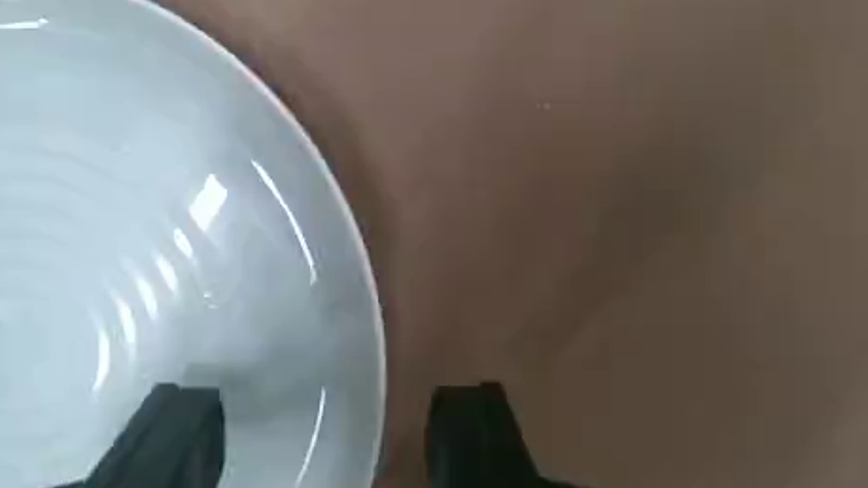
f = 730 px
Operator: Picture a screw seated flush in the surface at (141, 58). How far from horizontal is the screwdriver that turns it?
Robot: 65 degrees.
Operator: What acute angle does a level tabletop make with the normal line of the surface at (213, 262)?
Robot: 89 degrees.
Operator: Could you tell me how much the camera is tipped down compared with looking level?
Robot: 83 degrees.
